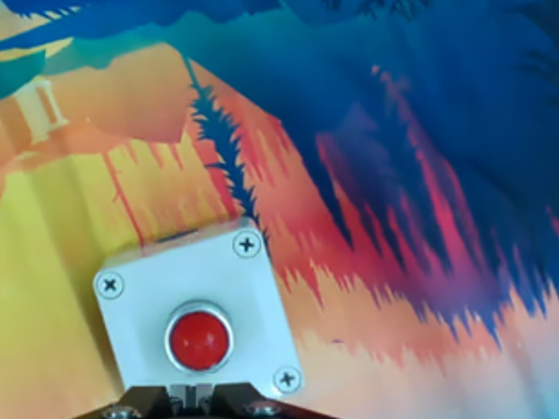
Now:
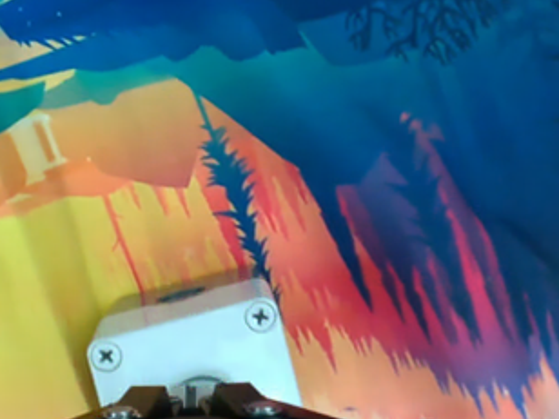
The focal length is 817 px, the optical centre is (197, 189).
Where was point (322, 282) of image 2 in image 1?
[306, 225]
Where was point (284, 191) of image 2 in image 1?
[268, 142]
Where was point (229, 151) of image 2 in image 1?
[216, 107]
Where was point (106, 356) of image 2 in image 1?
[109, 285]
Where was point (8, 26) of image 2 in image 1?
[9, 0]
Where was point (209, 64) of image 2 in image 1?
[195, 28]
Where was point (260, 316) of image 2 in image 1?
[246, 244]
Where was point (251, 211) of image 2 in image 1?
[239, 162]
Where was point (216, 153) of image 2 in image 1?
[205, 109]
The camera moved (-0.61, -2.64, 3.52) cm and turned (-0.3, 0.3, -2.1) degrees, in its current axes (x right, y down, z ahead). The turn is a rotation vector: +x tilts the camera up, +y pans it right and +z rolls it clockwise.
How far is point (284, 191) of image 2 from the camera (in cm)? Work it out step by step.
In image 1: (268, 142)
Lens distortion: small
Without the rotation = (268, 142) rotated by (0.3, -0.3, 2.1) degrees = (265, 140)
Shift in y = 140 − 191 = -51 px
Pixels from centre = 140 − 189 = -49 px
Depth = (focal length × move down − pixels from centre × move ahead) ÷ shift = (817 × (-2.64) − (-49) × 3.52) ÷ (-51) = (-2156.88 − (-172.48)) ÷ (-51) = -1984.4 ÷ (-51) = 38.9 cm
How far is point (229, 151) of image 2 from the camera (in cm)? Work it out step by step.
In image 1: (216, 107)
Lens distortion: small
Without the rotation = (216, 107) rotated by (0.3, -0.3, 2.1) degrees = (215, 103)
Shift in y = 103 − 151 = -48 px
Pixels from centre = 103 − 189 = -86 px
Depth = (focal length × move down − pixels from centre × move ahead) ÷ shift = (817 × (-2.64) − (-86) × 3.52) ÷ (-48) = (-2156.88 − (-302.72)) ÷ (-48) = -1854.16 ÷ (-48) = 38.6 cm
